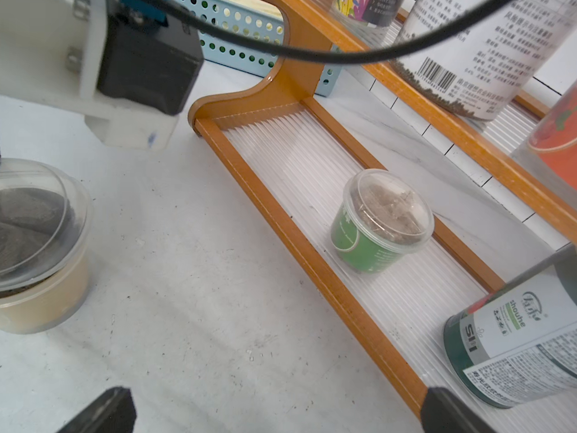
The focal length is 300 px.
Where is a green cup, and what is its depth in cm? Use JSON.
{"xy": [385, 220], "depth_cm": 24.1}
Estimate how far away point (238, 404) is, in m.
0.208
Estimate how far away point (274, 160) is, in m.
0.365
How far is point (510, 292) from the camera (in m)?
0.218
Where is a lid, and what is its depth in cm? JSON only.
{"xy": [24, 207], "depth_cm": 17.2}
